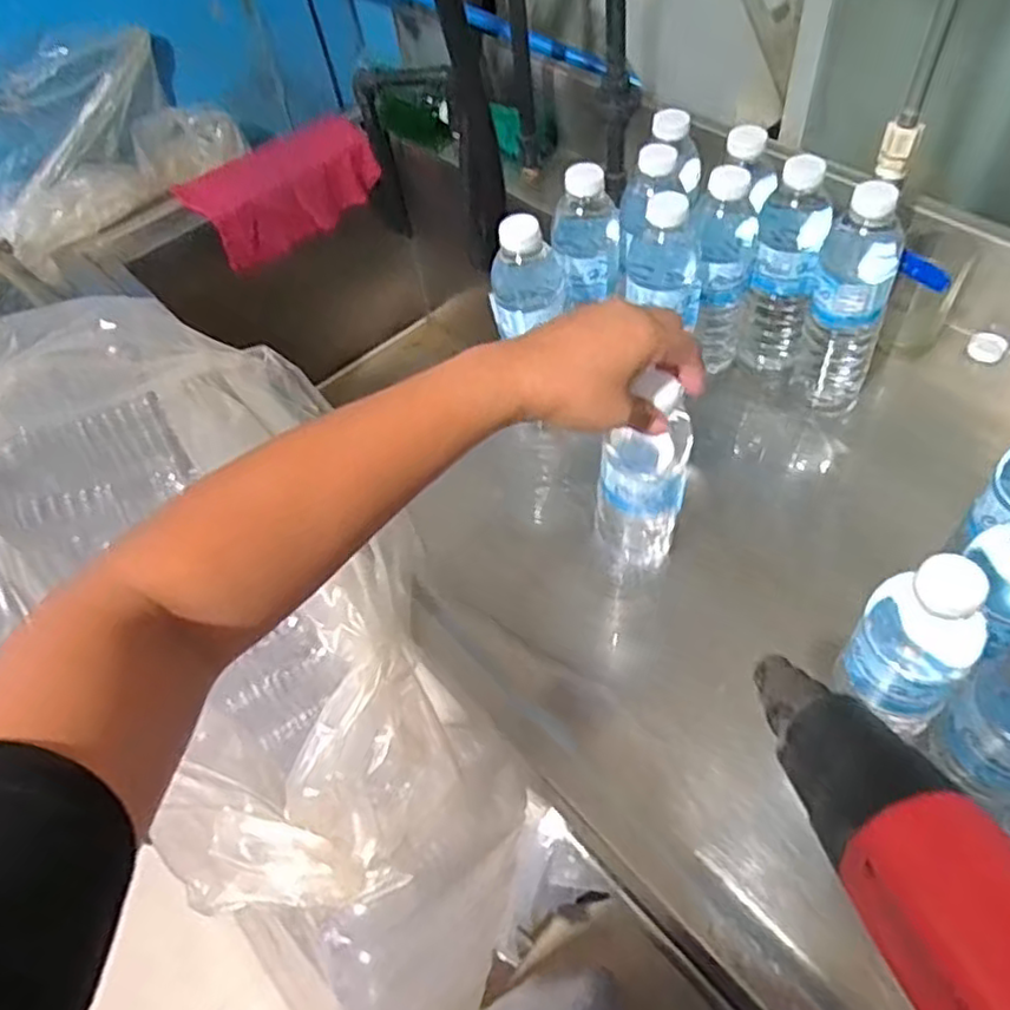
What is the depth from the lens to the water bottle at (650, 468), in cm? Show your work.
Edges: (656, 369), (628, 565)
Actual size across the line of sight: about 14.4 cm
Size in pixels = sqrt((656 - 628)^2 + (565 - 369)^2) = 198 px
Focal length: about 770 px
Depth = focal length * actual size / size in pixels = 770 * 14.4 / 198 = 56.0 cm
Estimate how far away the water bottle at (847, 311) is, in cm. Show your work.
Edges: (883, 181), (815, 412)
Actual size across the line of sight: about 20.3 cm
Size in pixels = sqrt((883 - 815)^2 + (412 - 181)^2) = 241 px
Depth = focal length * actual size / size in pixels = 770 * 20.3 / 241 = 64.9 cm
